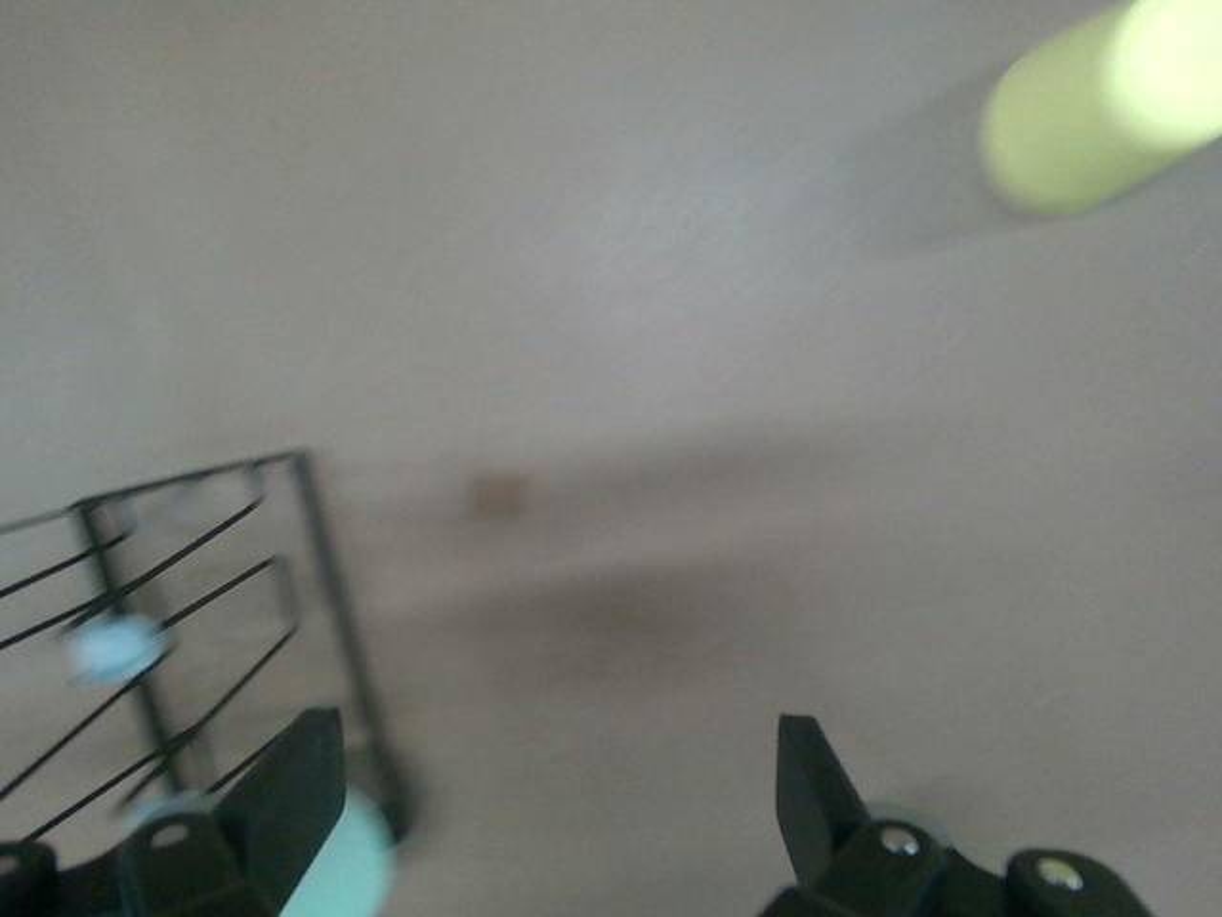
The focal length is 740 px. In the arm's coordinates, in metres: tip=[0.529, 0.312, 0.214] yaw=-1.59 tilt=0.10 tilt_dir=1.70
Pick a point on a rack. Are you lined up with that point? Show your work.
Rack: at (191, 595)
Spot straight below the gripper: (634, 522)
Offset right in the image ≈ -0.245 m
Offset up in the image ≈ -0.043 m
Image right, in the arm's axes = (cos(yaw), sin(yaw)) = (cos(-1.59), sin(-1.59)) = (-0.019, -1.000)
Image up, in the arm's axes = (-sin(yaw), cos(yaw)) = (1.000, -0.019)
Move = offset right × image right + offset up × image up = -0.245 × (-0.019, -1.000) + (-0.043) × (1.000, -0.019) = (-0.038, 0.246) m
Goal = tip + move = (0.529, 0.312) + (-0.038, 0.246) = (0.491, 0.558) m
Length of the move = √((-0.038)² + 0.246²) = 0.249 m
Lined up (within 0.02 m)? 0.249 ≥ 0.02, so no
